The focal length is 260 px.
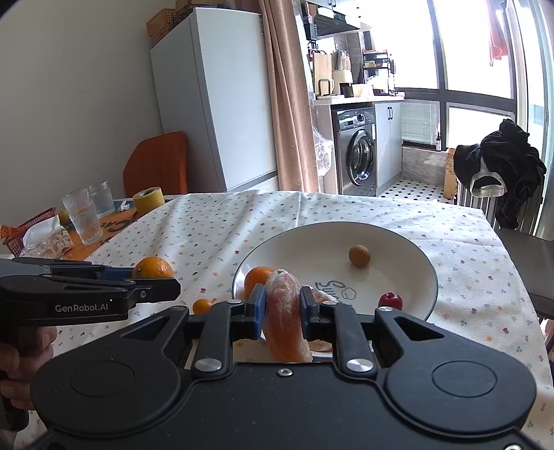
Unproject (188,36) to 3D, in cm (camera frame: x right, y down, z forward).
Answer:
(-41.9, -83.5, 83.4)

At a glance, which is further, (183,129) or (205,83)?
(183,129)

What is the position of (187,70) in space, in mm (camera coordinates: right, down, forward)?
(-433, -707, 935)

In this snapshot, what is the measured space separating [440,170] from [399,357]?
2850 millimetres

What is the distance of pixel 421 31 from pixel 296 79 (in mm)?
1944

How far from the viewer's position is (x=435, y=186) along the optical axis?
7.747 feet

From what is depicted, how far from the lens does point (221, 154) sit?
106.3 cm

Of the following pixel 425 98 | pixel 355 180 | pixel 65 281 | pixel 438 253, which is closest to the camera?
pixel 65 281

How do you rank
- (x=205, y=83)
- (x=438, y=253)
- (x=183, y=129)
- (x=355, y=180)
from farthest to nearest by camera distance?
(x=355, y=180), (x=183, y=129), (x=205, y=83), (x=438, y=253)

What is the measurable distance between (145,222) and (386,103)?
2.282 metres

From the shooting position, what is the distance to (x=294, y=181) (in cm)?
135.5

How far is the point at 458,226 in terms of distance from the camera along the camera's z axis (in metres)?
0.358

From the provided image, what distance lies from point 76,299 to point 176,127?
4.287 ft

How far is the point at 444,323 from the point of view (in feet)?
0.685

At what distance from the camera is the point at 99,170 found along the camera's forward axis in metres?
1.103

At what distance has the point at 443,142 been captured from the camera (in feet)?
7.293

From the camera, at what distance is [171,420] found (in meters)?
0.036

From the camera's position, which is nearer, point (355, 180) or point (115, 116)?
point (115, 116)

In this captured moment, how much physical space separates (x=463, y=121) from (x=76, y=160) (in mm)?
3169

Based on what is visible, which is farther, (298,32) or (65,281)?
(298,32)

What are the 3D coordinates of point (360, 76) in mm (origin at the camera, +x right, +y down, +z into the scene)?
(835, -1681, 2410)

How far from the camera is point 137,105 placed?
1156mm

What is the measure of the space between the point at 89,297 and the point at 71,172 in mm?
1360
